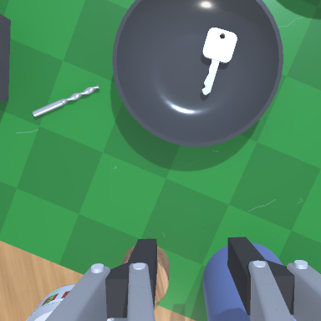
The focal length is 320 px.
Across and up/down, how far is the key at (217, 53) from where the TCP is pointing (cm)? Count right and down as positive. +2.6, -11.2
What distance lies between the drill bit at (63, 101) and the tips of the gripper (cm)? 16.7
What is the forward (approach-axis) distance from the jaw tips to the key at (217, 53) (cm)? 10.5
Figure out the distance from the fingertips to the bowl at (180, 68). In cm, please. 15.1
